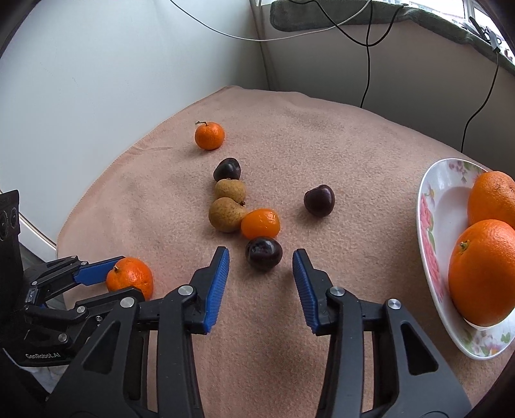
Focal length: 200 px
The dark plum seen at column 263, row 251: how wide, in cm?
2.2 centimeters
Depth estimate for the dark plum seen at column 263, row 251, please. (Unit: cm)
11.8 centimeters
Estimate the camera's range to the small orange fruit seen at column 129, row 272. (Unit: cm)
11.3 centimeters
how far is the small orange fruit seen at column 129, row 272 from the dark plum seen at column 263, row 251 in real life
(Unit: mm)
98 millimeters
